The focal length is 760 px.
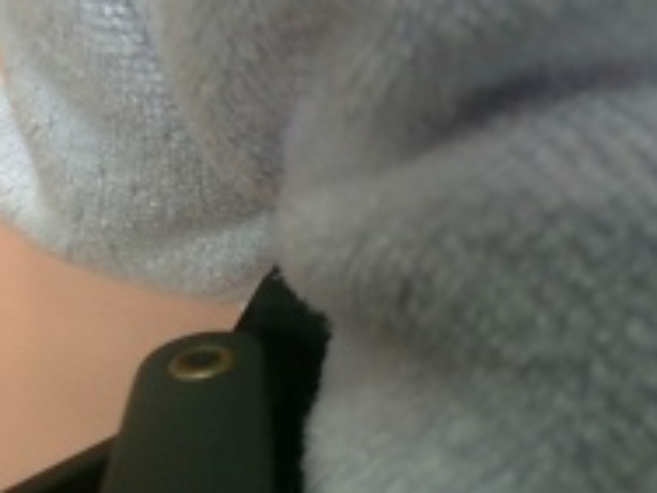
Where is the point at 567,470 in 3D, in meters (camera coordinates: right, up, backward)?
(0.018, -0.017, -0.056)

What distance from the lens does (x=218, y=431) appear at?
70mm

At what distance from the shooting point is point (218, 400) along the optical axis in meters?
0.074

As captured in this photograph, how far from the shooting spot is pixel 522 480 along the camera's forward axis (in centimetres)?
5.7

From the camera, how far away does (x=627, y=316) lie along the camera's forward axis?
0.053 metres

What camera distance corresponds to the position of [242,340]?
0.083 meters

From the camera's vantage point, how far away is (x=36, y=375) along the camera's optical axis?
14.8 centimetres

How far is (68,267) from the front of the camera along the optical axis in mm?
144

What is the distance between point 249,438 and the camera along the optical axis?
69mm

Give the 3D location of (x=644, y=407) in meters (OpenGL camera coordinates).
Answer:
(0.023, -0.012, -0.053)

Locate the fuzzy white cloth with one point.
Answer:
(560, 113)
